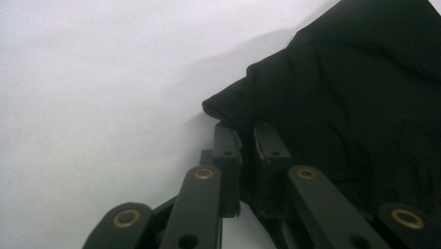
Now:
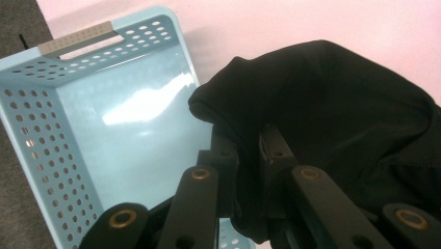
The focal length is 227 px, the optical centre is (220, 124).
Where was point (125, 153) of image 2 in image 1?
out of view
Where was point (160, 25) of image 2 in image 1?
out of view
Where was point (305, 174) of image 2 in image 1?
on the gripper
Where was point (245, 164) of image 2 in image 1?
moved
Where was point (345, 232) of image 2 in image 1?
on the gripper
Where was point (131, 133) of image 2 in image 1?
out of view
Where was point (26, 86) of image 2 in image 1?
out of view
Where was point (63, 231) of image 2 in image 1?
out of view
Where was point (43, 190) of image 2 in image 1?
out of view
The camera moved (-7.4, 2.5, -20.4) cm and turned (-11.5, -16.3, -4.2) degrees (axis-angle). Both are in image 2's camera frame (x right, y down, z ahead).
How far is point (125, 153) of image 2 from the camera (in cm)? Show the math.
Match in image 1: out of view, so can't triangulate
Estimated depth ~ 32.1 cm
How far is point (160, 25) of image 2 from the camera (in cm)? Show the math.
Match in image 1: out of view, so can't triangulate
Estimated depth ~ 24.6 cm
